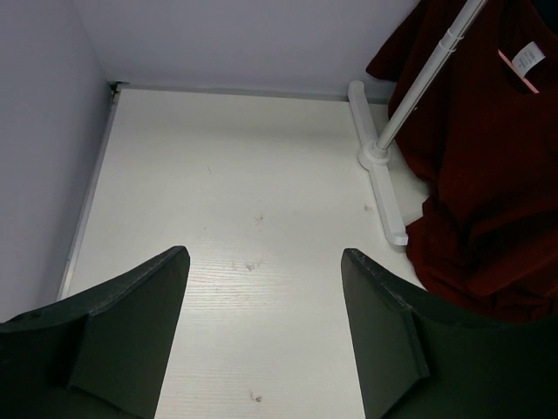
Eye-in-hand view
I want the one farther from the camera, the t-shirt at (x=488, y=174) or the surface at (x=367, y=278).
I'd go with the t-shirt at (x=488, y=174).

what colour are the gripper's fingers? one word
black

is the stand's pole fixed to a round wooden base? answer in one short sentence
no, the pole is fixed to a long, narrow white foot.

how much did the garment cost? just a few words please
can't tell from the photo

